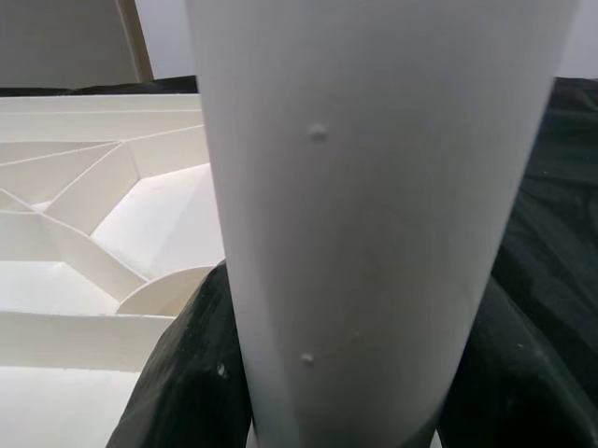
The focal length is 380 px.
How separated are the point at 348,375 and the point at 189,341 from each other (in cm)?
2.5

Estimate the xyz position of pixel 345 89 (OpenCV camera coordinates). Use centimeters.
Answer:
(0.5, -1.5, 4.3)

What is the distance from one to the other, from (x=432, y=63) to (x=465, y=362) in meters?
0.044

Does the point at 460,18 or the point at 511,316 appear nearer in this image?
the point at 460,18

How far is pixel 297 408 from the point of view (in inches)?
2.32

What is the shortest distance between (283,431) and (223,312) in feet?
0.073

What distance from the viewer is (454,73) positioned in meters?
0.042

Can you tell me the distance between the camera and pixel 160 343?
0.064 meters

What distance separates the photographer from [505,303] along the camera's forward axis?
0.062 m

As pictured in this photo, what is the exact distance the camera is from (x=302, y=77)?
0.043m

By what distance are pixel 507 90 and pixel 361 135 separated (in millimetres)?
18

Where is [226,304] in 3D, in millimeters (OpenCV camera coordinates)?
(-13, 15, 66)

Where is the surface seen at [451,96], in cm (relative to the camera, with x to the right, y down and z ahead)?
(1.7, -1.4, 4.3)

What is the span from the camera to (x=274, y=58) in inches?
1.66

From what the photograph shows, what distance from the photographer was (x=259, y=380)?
0.197 feet

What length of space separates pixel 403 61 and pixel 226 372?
4.8cm

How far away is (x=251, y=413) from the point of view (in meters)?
0.065

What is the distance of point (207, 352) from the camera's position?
57mm
